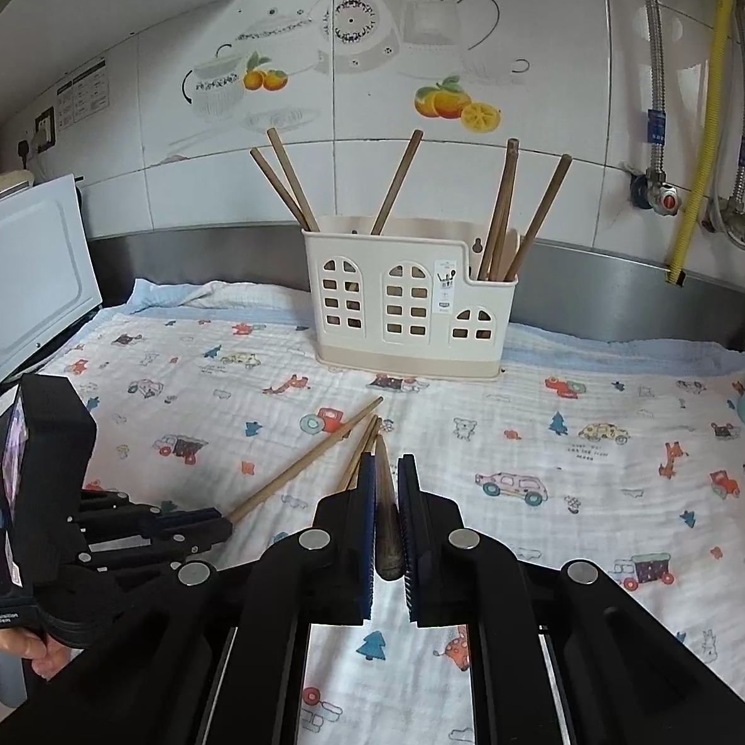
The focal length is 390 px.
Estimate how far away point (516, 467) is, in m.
0.286
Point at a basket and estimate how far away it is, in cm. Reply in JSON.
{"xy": [398, 305], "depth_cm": 34.6}
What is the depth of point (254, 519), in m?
0.248
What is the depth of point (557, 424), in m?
0.324
